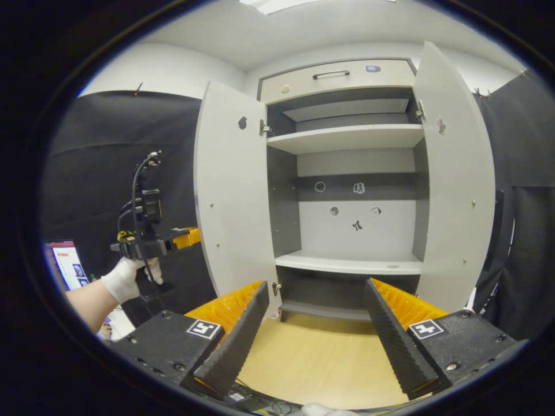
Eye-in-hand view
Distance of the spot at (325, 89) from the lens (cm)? 42.1cm.
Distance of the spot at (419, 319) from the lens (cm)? 6.1cm.
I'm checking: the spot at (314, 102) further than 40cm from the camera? Yes.
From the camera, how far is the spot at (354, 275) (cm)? 78.0cm.
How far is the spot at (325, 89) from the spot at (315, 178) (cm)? 44.2cm.
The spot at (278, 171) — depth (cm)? 64.2cm.
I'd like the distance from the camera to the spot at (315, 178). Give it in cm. 78.4cm.
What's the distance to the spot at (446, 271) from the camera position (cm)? 20.8cm.
